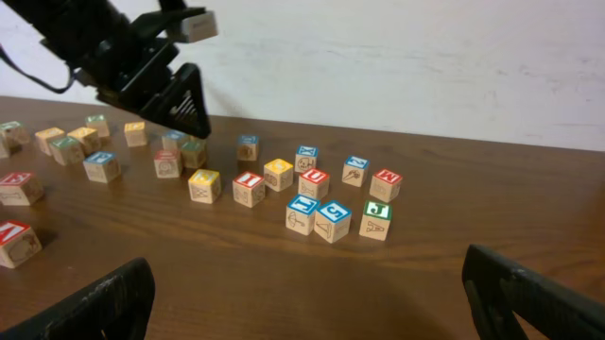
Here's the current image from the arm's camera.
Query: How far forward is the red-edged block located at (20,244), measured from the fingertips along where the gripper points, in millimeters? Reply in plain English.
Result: The gripper's remaining advance to be level with the red-edged block located at (20,244) is 162 mm.
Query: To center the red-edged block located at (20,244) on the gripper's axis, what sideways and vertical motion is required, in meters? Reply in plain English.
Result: The in-plane displacement from the gripper axis to the red-edged block located at (20,244) amounts to 0.269 m left and 0.116 m down.
